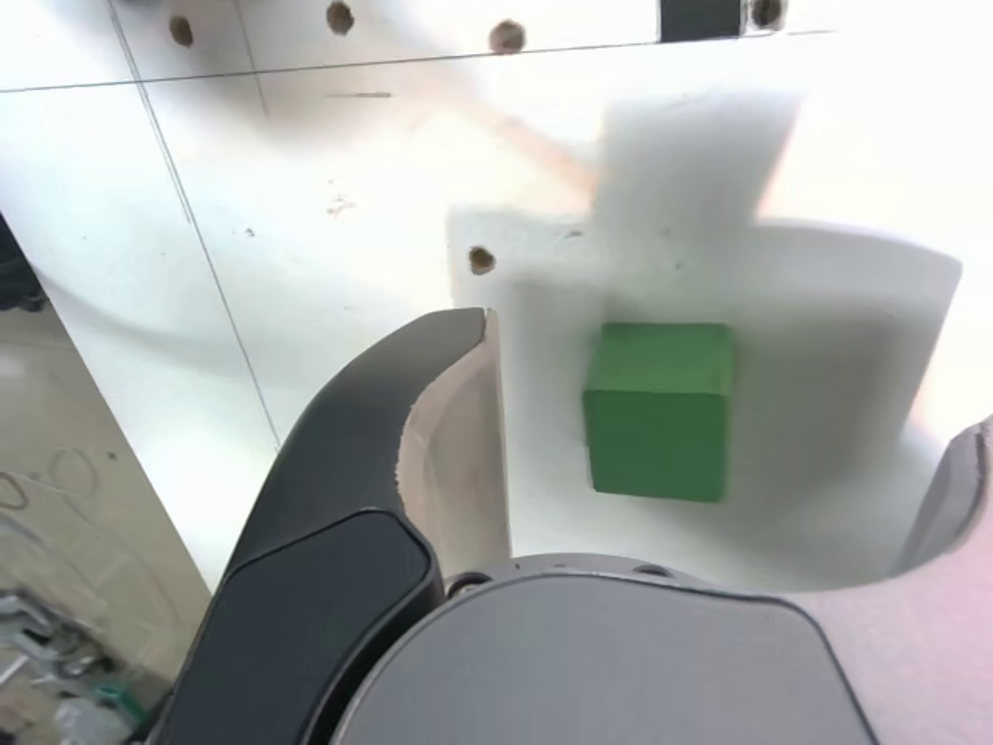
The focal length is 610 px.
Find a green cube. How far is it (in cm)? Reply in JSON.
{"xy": [657, 396], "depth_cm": 16.8}
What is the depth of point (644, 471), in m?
0.183
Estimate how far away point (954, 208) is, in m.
0.154
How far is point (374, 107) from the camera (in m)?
0.188
